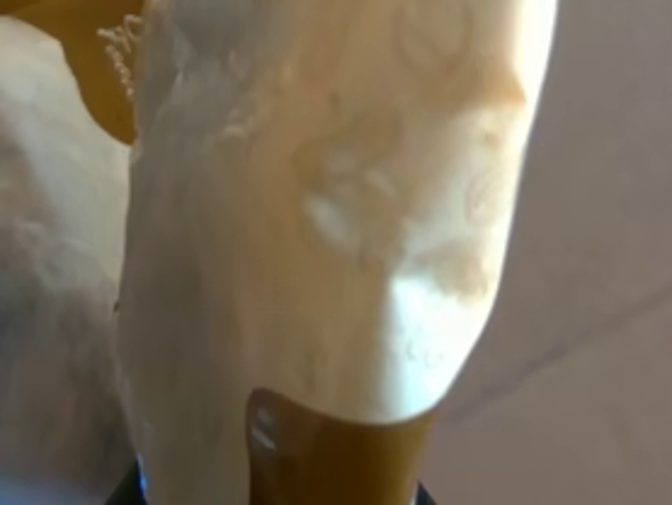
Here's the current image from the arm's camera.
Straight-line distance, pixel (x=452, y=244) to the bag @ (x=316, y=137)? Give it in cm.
1.4

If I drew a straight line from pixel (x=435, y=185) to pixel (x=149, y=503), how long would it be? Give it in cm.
4.2

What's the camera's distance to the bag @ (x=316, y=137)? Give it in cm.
6.5

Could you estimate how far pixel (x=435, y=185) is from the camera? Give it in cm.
6.3

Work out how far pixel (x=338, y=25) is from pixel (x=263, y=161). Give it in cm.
1.3

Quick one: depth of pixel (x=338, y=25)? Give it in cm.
6.5

